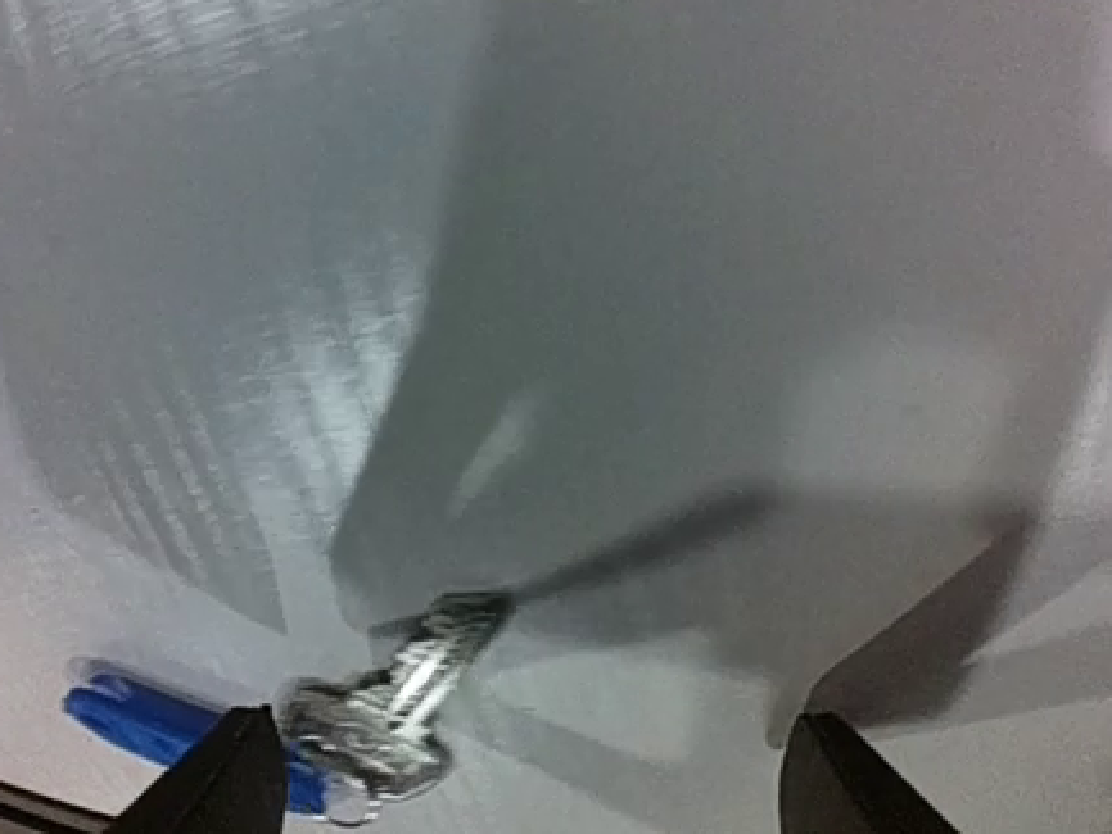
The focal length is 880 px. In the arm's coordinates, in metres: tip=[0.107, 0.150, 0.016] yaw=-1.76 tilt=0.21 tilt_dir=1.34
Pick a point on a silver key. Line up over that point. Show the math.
Silver key: pixel (365, 727)
Spot straight below the gripper: (554, 695)
Error right in the picture: about -0.026 m
Error up in the picture: about -0.012 m
Picture right, in the arm's axes = (cos(yaw), sin(yaw)) = (cos(-1.76), sin(-1.76)) = (-0.188, -0.982)
Picture up, in the arm's axes = (-sin(yaw), cos(yaw)) = (0.982, -0.188)
Move = error right * picture right + error up * picture up = -0.026 * (-0.188, -0.982) + (-0.012) * (0.982, -0.188) = (-0.007, 0.028) m
New position = tip + move = (0.107, 0.150) + (-0.007, 0.028) = (0.100, 0.178) m
Length of the move = sqrt((-0.007)^2 + 0.028^2) = 0.029 m
Lined up to begin with (within 0.02 m)? 0.029 >= 0.02, so no
